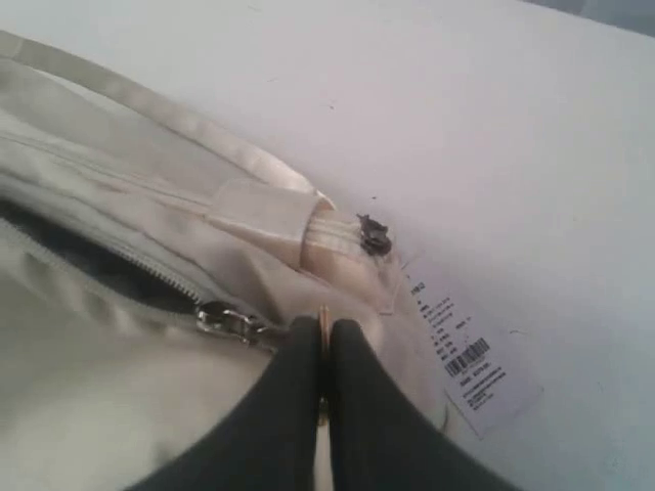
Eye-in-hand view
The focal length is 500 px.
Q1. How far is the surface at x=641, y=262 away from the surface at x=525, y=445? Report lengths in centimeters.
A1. about 13.9 cm

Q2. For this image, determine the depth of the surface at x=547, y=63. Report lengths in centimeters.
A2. about 37.1 cm

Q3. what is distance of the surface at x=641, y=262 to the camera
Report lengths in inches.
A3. about 12.9 in

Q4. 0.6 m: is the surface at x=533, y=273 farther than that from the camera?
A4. nope

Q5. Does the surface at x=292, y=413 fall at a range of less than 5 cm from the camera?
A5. nope

